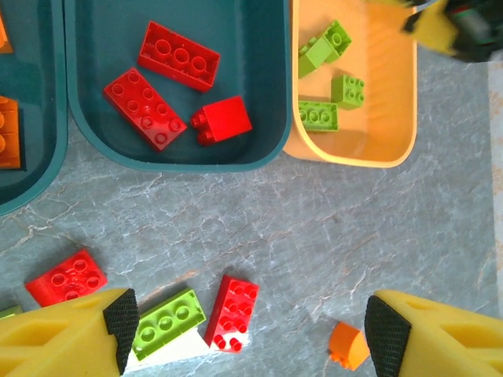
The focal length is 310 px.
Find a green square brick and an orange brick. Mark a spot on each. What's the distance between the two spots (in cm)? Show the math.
Green square brick: at (348, 96), depth: about 34.3 cm
Orange brick: at (12, 123), depth: about 21.3 cm
Offset in the image plane: about 28.2 cm
Depth offset = 34.3 - 21.3 = 13.0 cm
Total distance = sqrt(offset in the image plane^2 + depth offset^2) = sqrt(28.2^2 + 13.0^2) = 31.1 cm
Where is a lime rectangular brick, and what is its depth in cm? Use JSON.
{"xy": [178, 314], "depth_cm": 27.0}
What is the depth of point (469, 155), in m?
0.497
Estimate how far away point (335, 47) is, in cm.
34.0
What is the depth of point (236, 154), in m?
0.293
